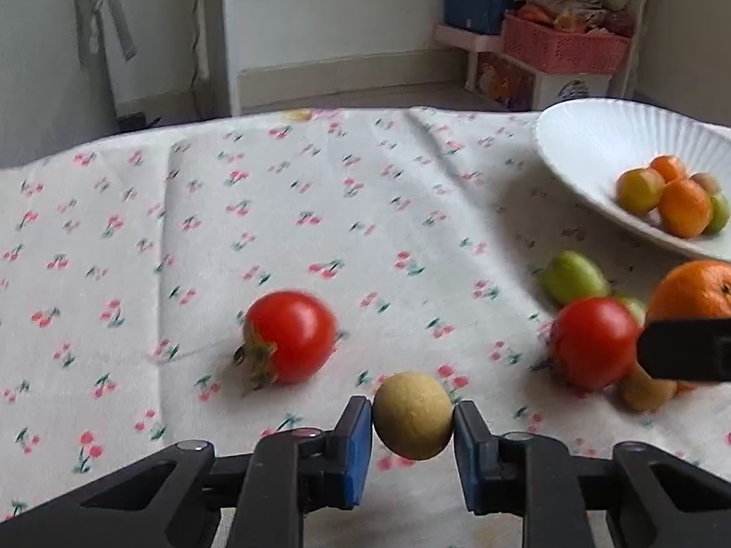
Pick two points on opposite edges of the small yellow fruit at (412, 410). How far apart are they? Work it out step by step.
Actual span ~ 2.6 cm
Endpoints: (412, 372), (412, 461)
Apparent span = 461 - 372 = 89 px
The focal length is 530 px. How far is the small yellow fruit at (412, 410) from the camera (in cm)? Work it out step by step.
Distance = focal length * actual span / apparent span = 530 * 2.6 / 89 = 15.5 cm
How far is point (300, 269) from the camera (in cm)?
26.2
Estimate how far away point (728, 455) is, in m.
0.192
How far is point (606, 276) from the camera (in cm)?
27.8
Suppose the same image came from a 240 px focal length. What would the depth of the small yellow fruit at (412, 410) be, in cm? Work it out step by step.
Distance = focal length * actual span / apparent span = 240 * 2.6 / 89 = 7.0 cm
